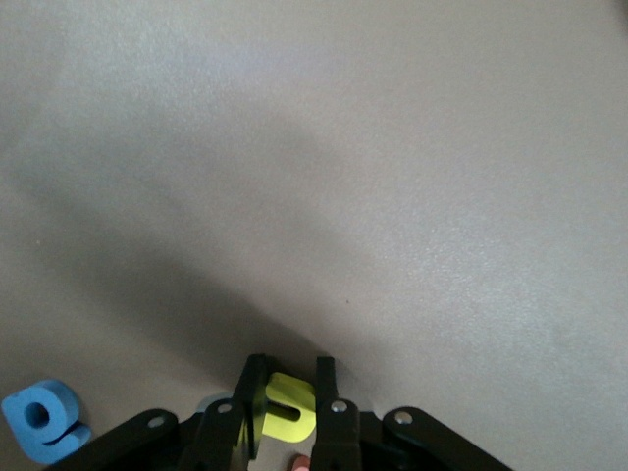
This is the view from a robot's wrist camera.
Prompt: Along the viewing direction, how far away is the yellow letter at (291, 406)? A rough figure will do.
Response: About 15 cm

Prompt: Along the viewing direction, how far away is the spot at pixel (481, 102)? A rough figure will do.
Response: About 15 cm

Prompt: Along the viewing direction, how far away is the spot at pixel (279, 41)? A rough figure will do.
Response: About 15 cm

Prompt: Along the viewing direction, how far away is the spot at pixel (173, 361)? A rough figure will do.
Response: About 16 cm

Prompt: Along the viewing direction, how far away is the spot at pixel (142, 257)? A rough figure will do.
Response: About 16 cm

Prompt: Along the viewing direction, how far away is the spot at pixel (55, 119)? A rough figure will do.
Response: About 15 cm

